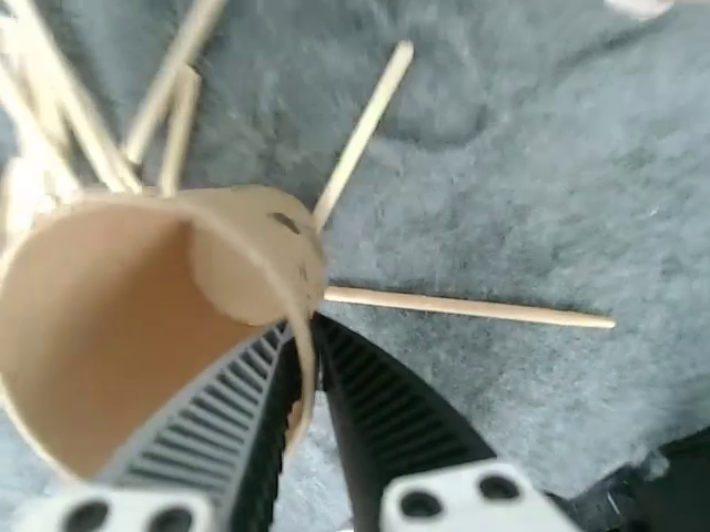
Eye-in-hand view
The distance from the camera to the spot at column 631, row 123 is 17 cm.
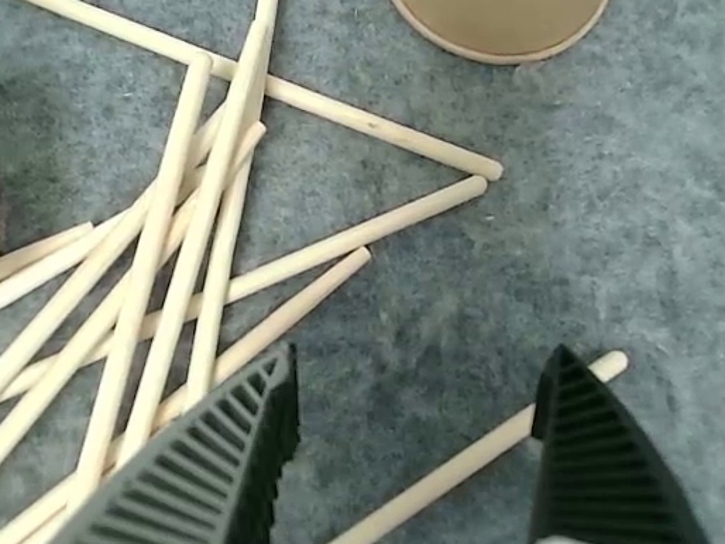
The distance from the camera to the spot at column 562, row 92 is 16 cm.
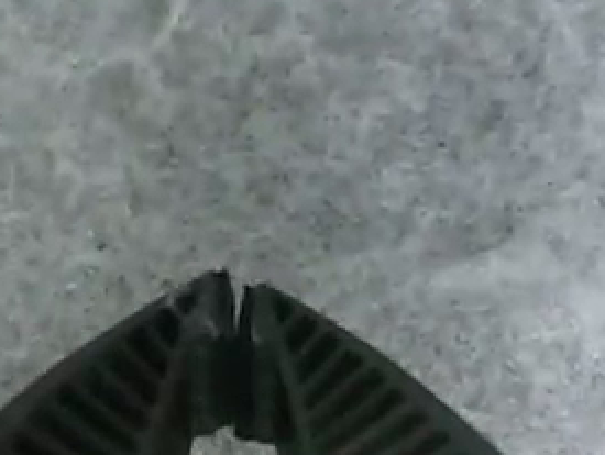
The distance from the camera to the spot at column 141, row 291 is 14 cm.
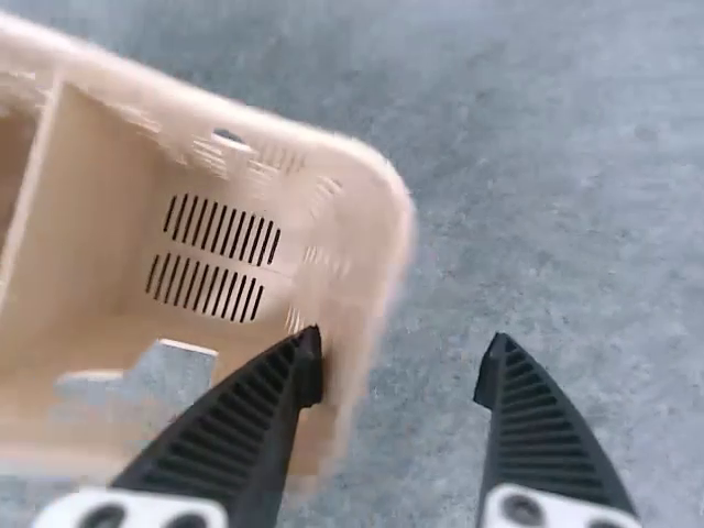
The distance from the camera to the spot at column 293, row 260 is 24 cm.
